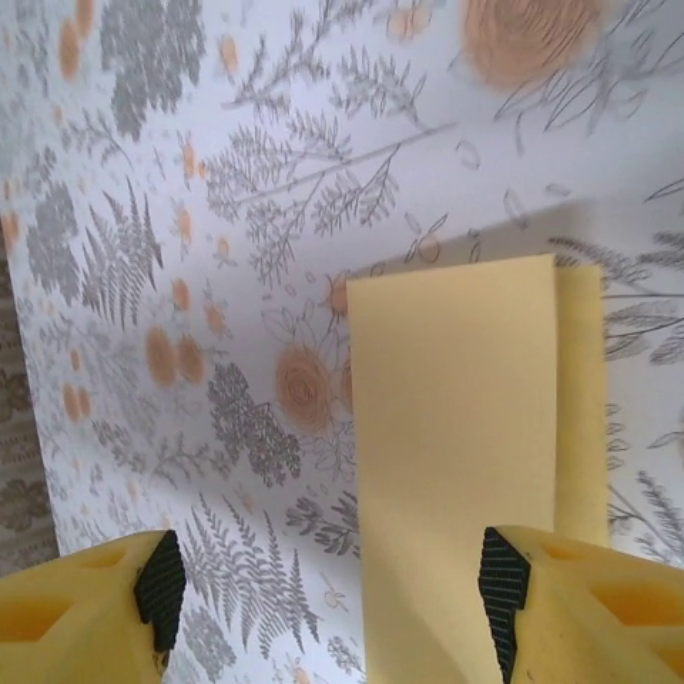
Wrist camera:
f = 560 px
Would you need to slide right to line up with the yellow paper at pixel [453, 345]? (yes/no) yes
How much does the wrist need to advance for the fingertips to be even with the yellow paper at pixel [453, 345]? 9.5 cm
